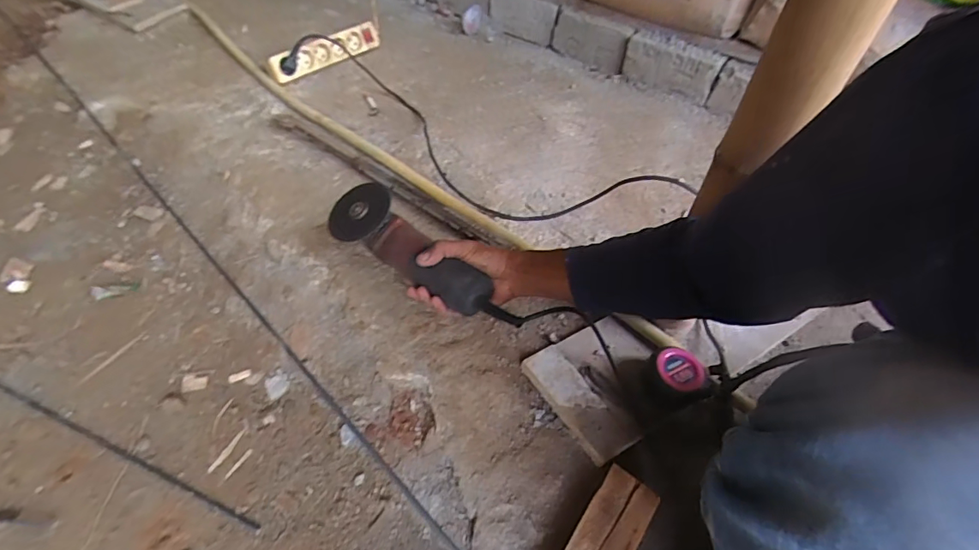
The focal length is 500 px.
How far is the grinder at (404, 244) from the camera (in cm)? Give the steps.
Opposite edges: (336, 200), (491, 296)
Actual size: about 24.6 cm
Size in the image = sqrt((491 - 336)^2 + (296 - 200)^2) = 182 px
Distance = focal length * actual size / size in the image = 500 * 24.6 / 182 = 67.6 cm
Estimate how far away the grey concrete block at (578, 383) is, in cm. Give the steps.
Opposite edges: (565, 337), (642, 438)
Actual size: about 15.8 cm
Size in the image = sqrt((642 - 565)^2 + (438 - 337)^2) = 127 px
Distance = focal length * actual size / size in the image = 500 * 15.8 / 127 = 62.2 cm
